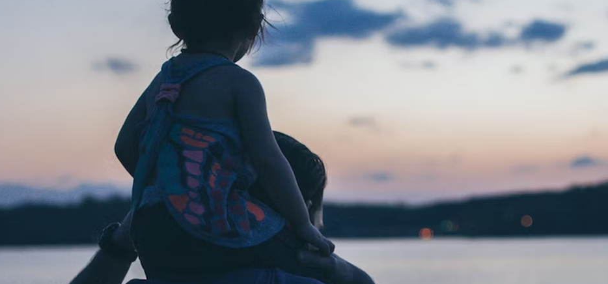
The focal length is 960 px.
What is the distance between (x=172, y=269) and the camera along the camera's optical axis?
180cm

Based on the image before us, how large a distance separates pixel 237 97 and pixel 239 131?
0.22 feet

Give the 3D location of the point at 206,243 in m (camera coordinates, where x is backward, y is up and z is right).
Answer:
(-1.74, -0.18, -0.17)

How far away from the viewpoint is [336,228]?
2.56 meters

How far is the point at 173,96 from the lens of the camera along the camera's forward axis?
1860 millimetres

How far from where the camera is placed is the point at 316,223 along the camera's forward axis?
201 centimetres

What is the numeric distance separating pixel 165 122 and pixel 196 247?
0.26 metres

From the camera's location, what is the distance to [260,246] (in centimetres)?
177

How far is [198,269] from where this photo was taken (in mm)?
1776

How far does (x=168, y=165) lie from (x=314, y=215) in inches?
14.3

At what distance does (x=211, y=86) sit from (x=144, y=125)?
173 mm

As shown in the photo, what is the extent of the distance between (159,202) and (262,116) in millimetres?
256

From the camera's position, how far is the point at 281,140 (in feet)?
6.67

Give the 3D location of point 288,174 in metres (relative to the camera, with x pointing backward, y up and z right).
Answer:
(-1.85, -0.06, -0.03)

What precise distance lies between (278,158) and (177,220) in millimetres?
233

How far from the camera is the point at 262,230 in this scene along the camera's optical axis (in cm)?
178

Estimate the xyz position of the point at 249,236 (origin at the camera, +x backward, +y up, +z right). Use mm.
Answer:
(-1755, -172, -98)

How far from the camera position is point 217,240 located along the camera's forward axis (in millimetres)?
1727
